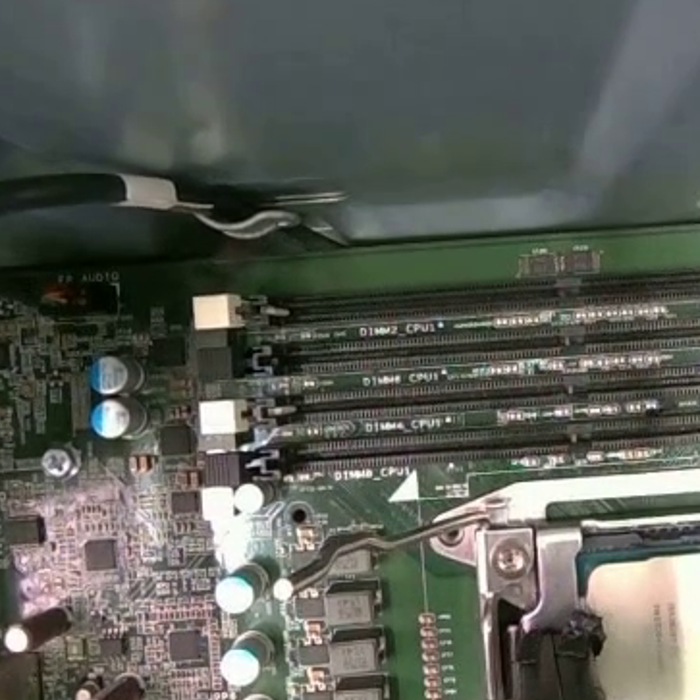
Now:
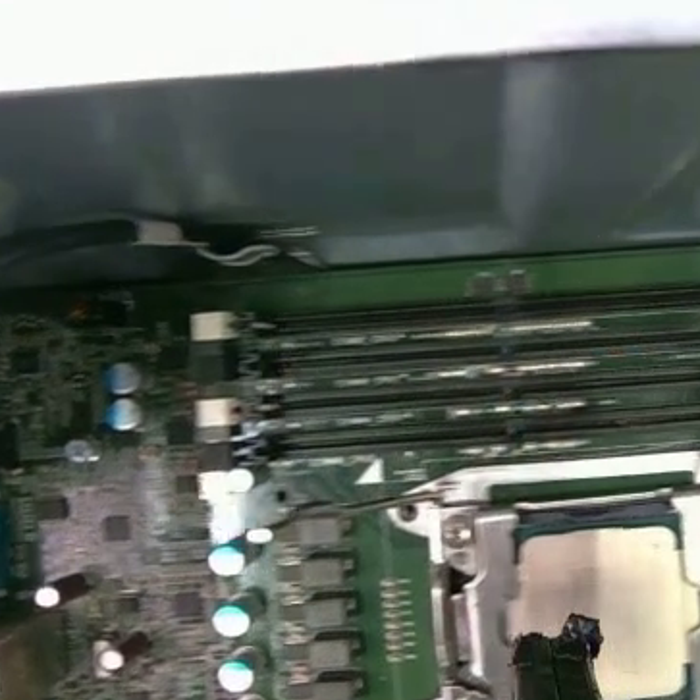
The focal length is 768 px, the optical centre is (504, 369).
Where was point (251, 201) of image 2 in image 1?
[269, 145]
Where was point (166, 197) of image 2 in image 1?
[158, 143]
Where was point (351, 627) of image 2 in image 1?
[382, 672]
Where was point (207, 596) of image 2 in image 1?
[210, 635]
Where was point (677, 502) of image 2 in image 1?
out of view
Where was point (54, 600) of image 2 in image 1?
[25, 642]
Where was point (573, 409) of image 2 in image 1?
[648, 412]
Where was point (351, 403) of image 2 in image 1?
[383, 406]
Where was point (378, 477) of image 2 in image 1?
[415, 493]
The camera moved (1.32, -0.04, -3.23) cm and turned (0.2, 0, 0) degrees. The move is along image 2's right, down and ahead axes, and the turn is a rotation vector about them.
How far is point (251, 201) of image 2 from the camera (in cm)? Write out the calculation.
Same point in image 1: (269, 145)
Lens distortion: small
With the camera's turn undone = (269, 145) rotated by (-0.2, 0, 0) degrees = (269, 148)
Disparity in y = 148 − 201 = -53 px
Pixels from centre = 148 − 369 = -221 px
Depth = (focal length × move down − pixels from centre × move ahead) ÷ disparity = (768 × (-0.04) − (-221) × (-3.23)) ÷ (-53) = (-30.72 − 713.83) ÷ (-53) = -744.55 ÷ (-53) = 14.0 cm
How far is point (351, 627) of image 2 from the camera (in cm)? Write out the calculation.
Same point in image 1: (382, 672)
Lens distortion: small
With the camera's turn undone = (382, 672) rotated by (-0.2, 0, 0) degrees = (382, 675)
Disparity in y = 675 − 627 = 48 px
Pixels from centre = 675 − 369 = 306 px
Depth = (focal length × move down − pixels from centre × move ahead) ÷ disparity = (768 × (-0.04) − 306 × (-3.23)) ÷ 48 = (-30.72 − (-988.38)) ÷ 48 = 957.66 ÷ 48 = 20.0 cm
